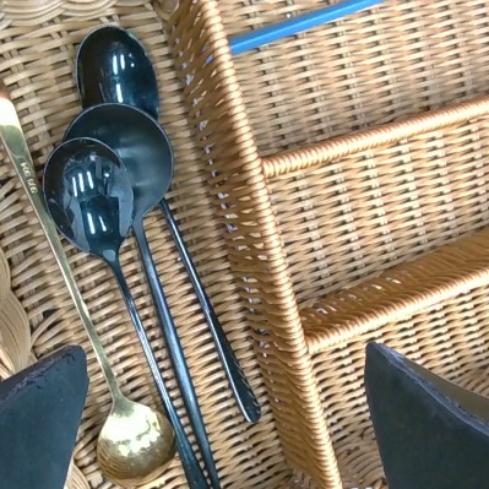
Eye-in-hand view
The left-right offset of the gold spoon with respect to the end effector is four centimetres to the left.
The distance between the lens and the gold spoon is twenty-four centimetres.
